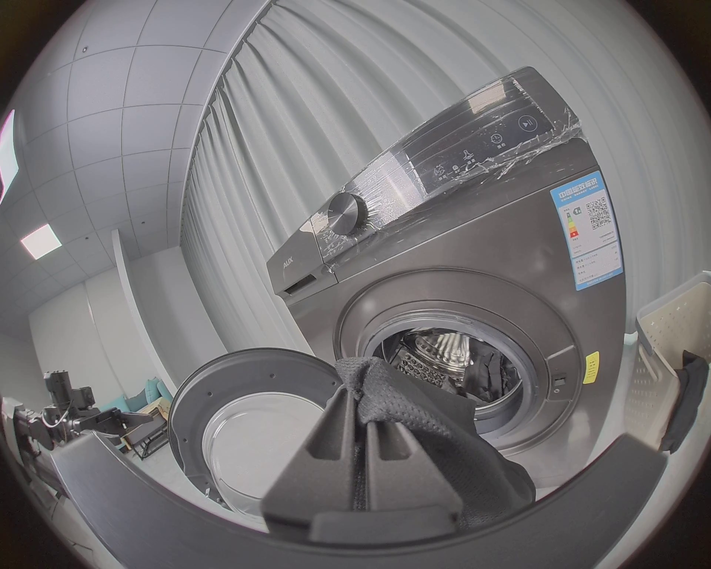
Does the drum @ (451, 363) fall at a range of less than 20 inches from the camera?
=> Nope.
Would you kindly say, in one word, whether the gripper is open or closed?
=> Closed
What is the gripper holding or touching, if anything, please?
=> A dark piece of fabric
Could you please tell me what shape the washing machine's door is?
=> The washing machine's door is round.
